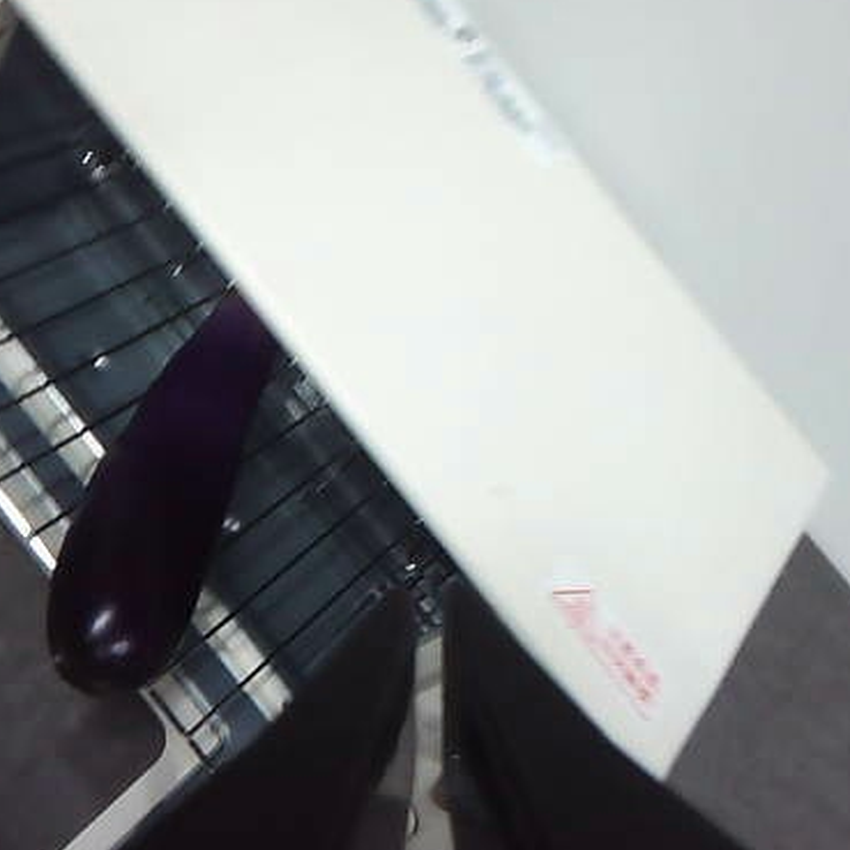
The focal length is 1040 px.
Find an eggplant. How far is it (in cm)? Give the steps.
Pixel: (141, 537)
Edge pixels: (98, 471), (222, 515)
Size in pixels = √((222 − 98)² + (515 − 471)²) = 132 px
Real size ≈ 4.8 cm
Depth = focal length × real size ÷ size in pixels = 1040 × 4.8 ÷ 132 = 37.8 cm
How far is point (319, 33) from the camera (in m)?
0.40
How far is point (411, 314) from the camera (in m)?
0.36
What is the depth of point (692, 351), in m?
0.45
